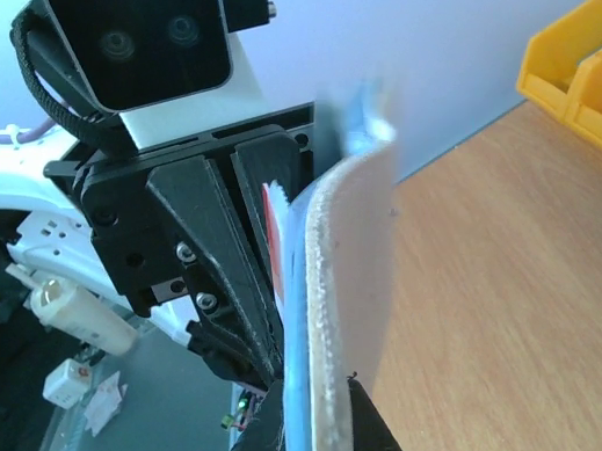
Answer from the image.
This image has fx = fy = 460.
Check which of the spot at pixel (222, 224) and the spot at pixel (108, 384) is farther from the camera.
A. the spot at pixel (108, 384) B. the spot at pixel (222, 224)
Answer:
A
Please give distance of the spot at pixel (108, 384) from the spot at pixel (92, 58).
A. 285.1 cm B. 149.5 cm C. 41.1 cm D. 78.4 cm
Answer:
D
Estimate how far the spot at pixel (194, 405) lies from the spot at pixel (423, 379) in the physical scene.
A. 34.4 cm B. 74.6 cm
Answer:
A
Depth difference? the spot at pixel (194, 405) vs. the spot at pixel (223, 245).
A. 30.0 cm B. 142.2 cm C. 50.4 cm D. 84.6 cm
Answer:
C
